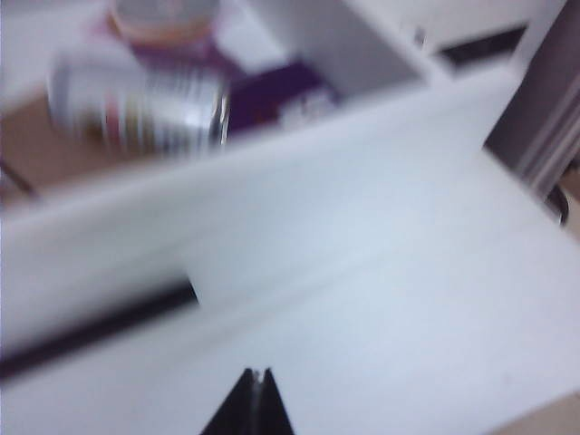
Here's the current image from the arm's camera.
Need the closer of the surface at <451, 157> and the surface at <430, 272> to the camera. the surface at <451, 157>
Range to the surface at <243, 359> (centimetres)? about 43.0cm
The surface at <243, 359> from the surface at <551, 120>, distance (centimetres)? about 88.0cm
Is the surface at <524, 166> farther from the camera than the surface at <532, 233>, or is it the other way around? the surface at <524, 166>
